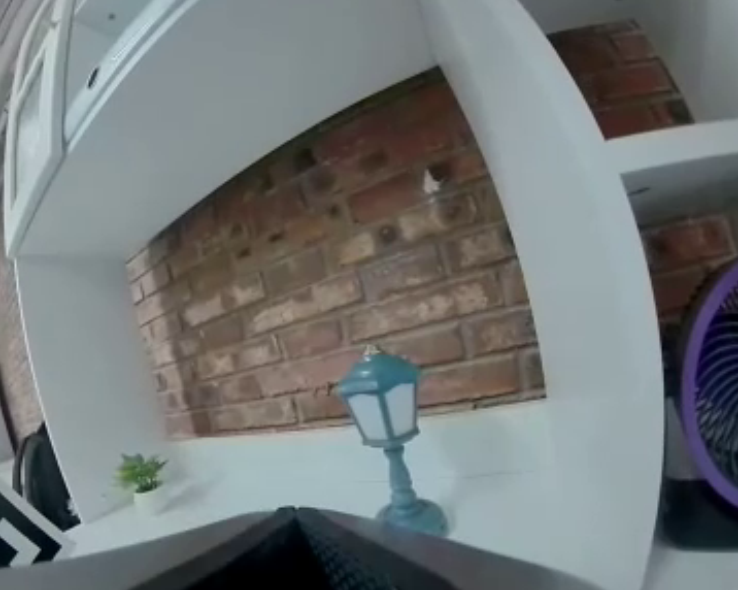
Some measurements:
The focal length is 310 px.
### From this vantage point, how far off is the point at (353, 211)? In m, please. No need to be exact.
0.51 metres.

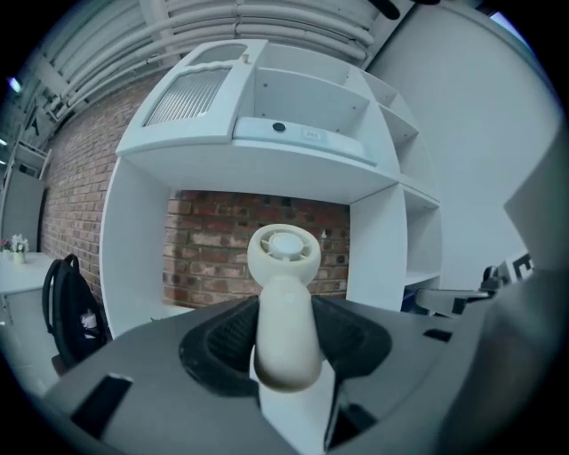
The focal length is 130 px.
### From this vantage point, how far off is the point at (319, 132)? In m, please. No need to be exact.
0.25 metres.

